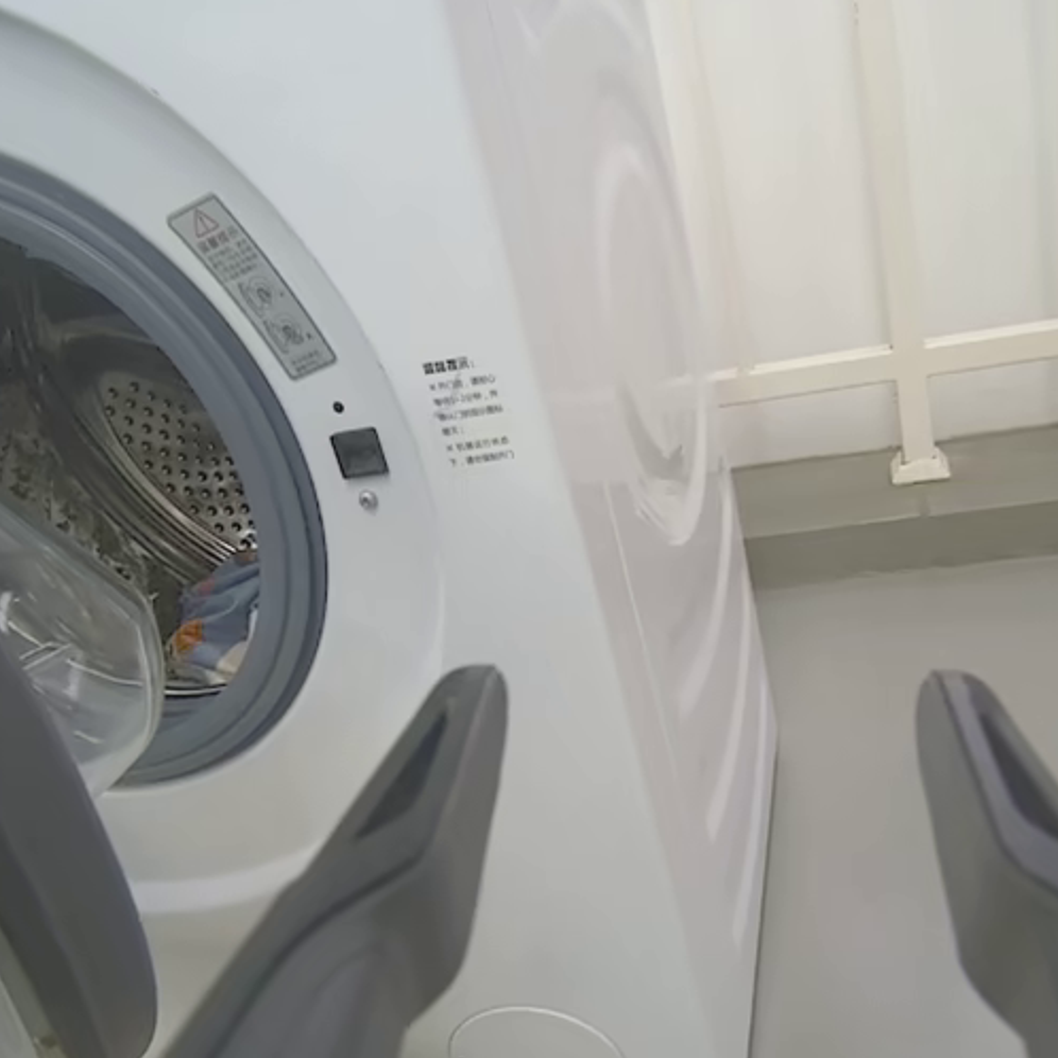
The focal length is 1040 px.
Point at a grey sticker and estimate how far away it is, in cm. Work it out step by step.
Position in the image: (249, 289)
Endpoints: (190, 205), (319, 371)
Size in the image = sqrt((319 - 190)^2 + (371 - 205)^2) = 210 px
Real size: about 8.3 cm
Depth = focal length * real size / size in the image = 1040 * 8.3 / 210 = 41.1 cm
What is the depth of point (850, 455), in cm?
131.1
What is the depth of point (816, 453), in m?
1.318
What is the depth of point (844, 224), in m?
1.179
